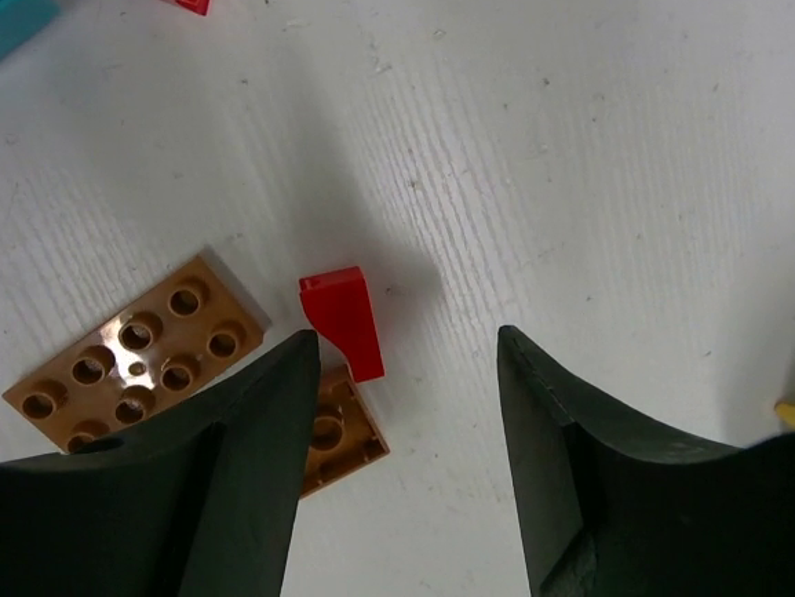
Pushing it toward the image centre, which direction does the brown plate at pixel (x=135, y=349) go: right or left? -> right
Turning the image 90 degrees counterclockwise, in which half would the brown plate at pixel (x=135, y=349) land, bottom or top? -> bottom
